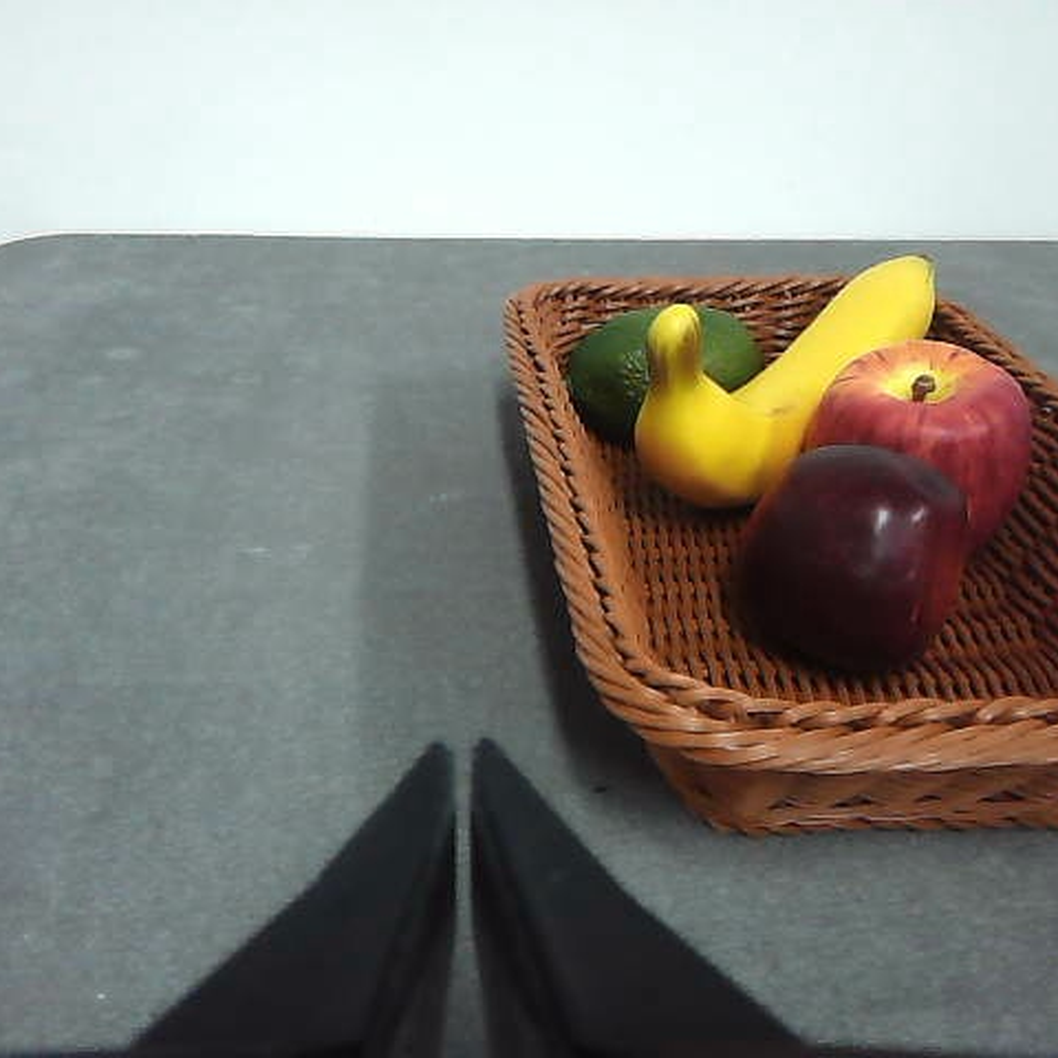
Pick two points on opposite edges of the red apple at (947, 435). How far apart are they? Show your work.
Actual size ≈ 6.6 cm
Opposite edges: (845, 370), (1023, 484)
Apparent size = sqrt((1023 - 845)^2 + (484 - 370)^2) = 211 px
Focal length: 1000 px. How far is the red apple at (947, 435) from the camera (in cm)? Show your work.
Distance = focal length * actual size / apparent size = 1000 * 6.6 / 211 = 31.3 cm
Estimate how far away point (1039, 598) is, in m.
0.328
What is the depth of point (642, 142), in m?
0.678
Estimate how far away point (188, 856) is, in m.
0.256
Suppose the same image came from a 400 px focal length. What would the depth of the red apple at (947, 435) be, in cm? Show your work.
Distance = focal length * actual size / apparent size = 400 * 6.6 / 211 = 12.5 cm
